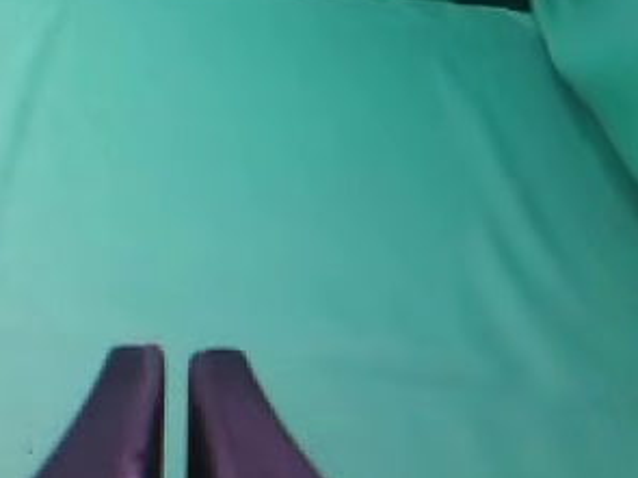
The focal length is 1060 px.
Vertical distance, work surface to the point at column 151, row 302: 0.0 centimeters
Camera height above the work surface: 30.6 centimeters
